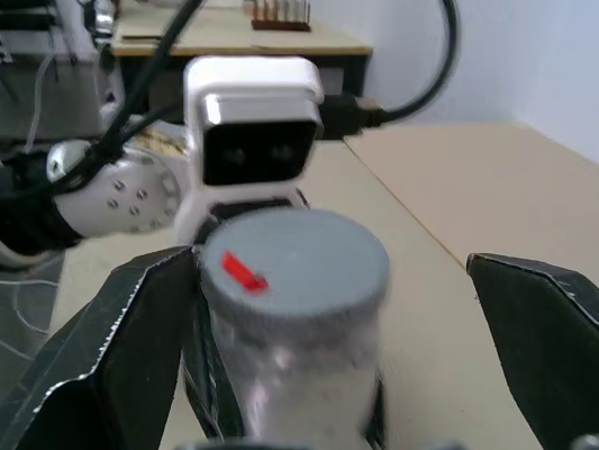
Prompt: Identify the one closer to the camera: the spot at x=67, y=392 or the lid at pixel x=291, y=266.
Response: The spot at x=67, y=392

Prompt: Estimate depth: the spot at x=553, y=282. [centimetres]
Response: 7.4 cm

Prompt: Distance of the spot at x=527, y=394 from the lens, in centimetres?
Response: 8.1 cm

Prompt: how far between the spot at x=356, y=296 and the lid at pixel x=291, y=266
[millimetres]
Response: 16 mm

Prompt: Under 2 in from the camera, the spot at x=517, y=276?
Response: No

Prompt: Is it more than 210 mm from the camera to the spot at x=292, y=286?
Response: No

